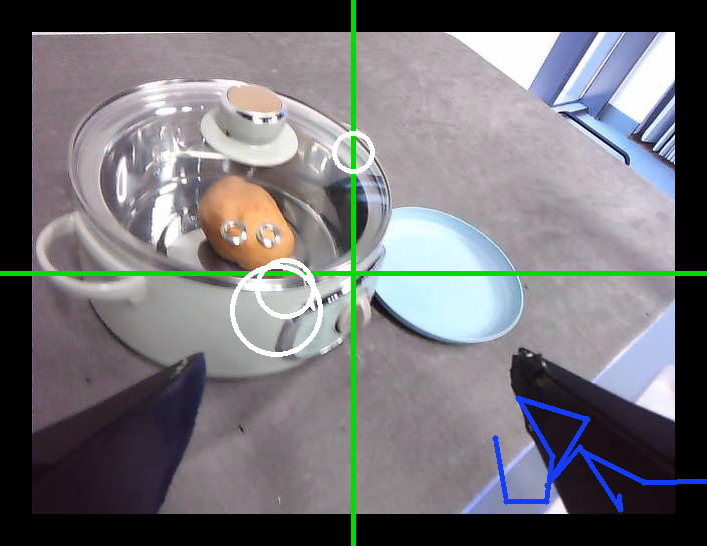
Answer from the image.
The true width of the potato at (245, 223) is 6.6 cm.
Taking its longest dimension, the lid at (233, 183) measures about 23.7 cm.
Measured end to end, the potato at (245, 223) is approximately 9.5 cm.
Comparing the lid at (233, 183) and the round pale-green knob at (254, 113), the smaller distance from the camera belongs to the round pale-green knob.
